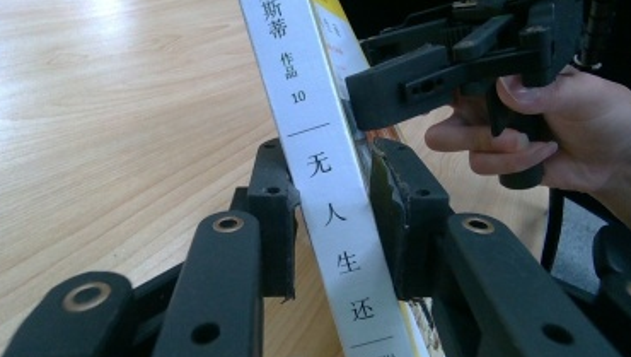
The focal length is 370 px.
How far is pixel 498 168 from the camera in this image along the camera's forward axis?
0.713 ft

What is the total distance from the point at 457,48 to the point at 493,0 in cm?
6.4

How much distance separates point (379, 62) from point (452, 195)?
5.49 inches

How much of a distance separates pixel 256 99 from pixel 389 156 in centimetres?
24.4

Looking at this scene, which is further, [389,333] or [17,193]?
[17,193]

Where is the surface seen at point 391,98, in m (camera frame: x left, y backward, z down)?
(-0.028, -0.138, -0.030)

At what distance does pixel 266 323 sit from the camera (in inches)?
7.06

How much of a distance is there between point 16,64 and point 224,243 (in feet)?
0.986

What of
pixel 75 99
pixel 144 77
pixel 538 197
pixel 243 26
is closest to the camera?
pixel 75 99

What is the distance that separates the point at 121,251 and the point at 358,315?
144mm

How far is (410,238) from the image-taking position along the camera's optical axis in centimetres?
8.1

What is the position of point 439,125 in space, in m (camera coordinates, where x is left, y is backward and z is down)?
(-0.076, -0.228, -0.033)

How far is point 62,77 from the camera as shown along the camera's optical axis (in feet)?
0.884

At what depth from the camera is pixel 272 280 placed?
86 millimetres

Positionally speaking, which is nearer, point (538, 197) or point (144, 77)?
point (144, 77)

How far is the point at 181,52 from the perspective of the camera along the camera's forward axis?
0.348 m

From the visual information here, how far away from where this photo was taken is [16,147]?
0.210 meters

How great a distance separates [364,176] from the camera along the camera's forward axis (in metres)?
0.096

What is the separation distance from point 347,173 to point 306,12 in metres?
0.042

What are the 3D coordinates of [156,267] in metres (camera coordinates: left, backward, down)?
(0.080, -0.183, 0.044)

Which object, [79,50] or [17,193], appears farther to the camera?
[79,50]

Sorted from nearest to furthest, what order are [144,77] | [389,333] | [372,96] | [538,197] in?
[389,333], [372,96], [144,77], [538,197]

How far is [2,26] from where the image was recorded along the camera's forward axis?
29.4cm
